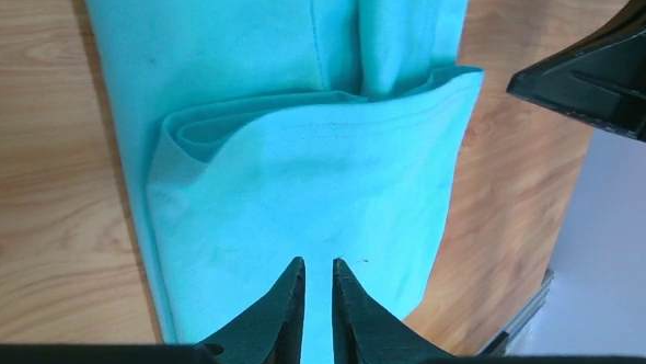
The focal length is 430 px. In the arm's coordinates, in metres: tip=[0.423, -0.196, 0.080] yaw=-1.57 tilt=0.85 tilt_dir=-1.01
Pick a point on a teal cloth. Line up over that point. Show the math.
Teal cloth: pixel (292, 97)
Going straight down, the gripper lands at: (227, 217)
Gap right in the picture ~ 0.037 m
Gap up in the picture ~ 0.047 m
Picture right, in the arm's axes = (cos(yaw), sin(yaw)) = (cos(-1.57), sin(-1.57)) = (0.001, -1.000)
Picture up, in the arm's axes = (-sin(yaw), cos(yaw)) = (1.000, 0.001)
Move = gap right * picture right + gap up * picture up = 0.037 * (0.001, -1.000) + 0.047 * (1.000, 0.001) = (0.047, -0.037) m
Target = tip + move = (0.423, -0.196) + (0.047, -0.037) = (0.470, -0.233) m
Distance to move = sqrt(0.047**2 + (-0.037)**2) = 0.060 m
Lined up to begin with (within 0.02 m)? 0.060 >= 0.02, so no
